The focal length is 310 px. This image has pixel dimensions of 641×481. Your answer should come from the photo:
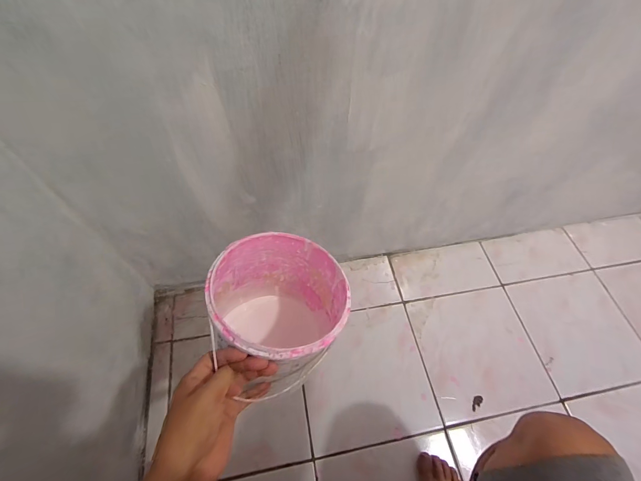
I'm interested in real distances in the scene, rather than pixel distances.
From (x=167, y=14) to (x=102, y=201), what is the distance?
0.333 m

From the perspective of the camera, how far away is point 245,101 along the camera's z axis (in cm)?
41.2

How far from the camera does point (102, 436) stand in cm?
51.5

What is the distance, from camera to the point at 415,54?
40.9 cm

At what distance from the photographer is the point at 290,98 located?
1.392 feet

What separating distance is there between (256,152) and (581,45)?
49.6cm

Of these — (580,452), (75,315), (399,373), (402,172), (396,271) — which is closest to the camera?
(580,452)

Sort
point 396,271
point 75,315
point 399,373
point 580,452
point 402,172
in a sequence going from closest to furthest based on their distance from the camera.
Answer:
point 580,452, point 75,315, point 402,172, point 399,373, point 396,271

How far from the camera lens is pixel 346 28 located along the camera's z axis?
364mm

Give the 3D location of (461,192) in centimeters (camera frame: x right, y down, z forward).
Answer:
(32.6, -11.1, 72.4)

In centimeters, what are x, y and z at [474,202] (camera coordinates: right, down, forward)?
(38.3, -9.3, 77.6)

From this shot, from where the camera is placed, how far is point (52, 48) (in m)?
0.319

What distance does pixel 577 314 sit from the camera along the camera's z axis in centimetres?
86.6

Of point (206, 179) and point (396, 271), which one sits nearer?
point (206, 179)

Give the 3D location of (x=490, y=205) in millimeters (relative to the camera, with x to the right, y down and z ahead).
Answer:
(436, -91, 802)

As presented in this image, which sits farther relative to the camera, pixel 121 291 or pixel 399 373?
pixel 399 373

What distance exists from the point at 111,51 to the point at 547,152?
2.550ft

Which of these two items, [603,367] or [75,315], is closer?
[75,315]

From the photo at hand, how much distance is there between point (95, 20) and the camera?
305 mm

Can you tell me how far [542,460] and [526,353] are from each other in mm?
530

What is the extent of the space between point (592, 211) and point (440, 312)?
619mm

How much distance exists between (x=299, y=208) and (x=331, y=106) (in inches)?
9.31

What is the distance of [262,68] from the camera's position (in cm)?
38.0
